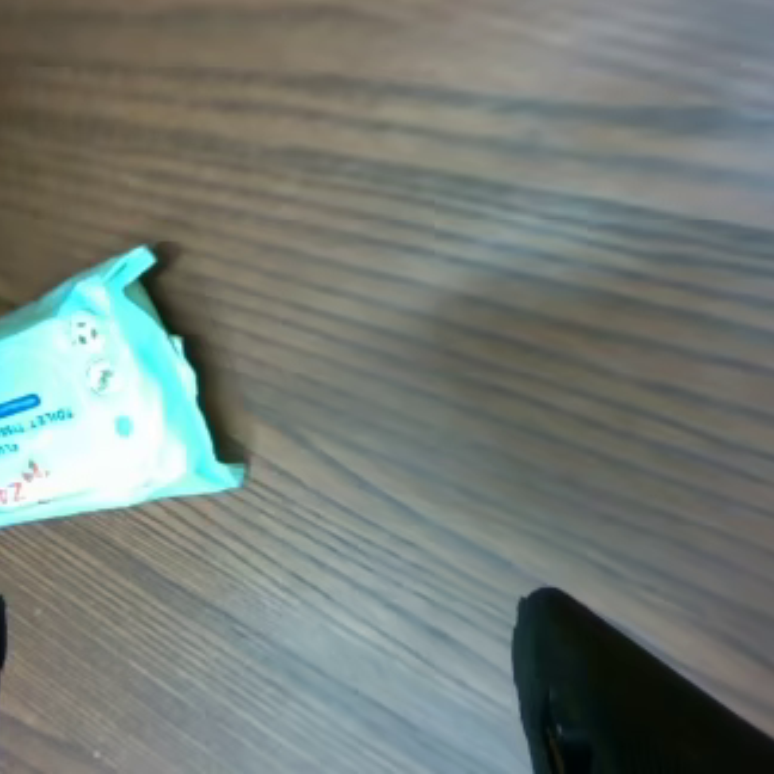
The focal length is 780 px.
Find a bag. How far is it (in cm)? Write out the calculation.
Position in the image: (51, 400)
Opposite edges: (11, 314), (89, 509)
Apparent size = √((89 − 11)² + (509 − 314)²) = 210 px
Real size ≈ 6.7 cm
Distance from the camera = focal length × real size ÷ apparent size = 780 × 6.7 ÷ 210 = 24.9 cm
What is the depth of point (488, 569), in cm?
21.8
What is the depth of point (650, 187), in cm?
18.6
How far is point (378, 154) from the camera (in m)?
0.213
